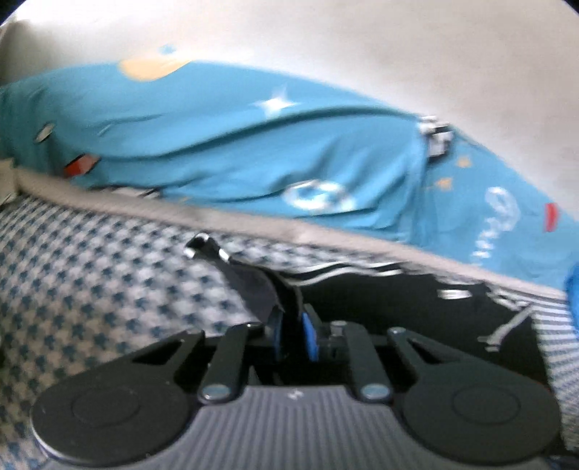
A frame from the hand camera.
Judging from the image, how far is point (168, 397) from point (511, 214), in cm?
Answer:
approx 47.4 centimeters
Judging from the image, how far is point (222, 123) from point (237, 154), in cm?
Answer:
approx 4.0 centimeters
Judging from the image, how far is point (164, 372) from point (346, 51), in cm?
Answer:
approx 40.1 centimeters
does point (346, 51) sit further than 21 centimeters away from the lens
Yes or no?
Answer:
Yes
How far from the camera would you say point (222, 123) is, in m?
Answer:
About 0.270 meters from the camera.
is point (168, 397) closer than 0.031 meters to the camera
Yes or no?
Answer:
No
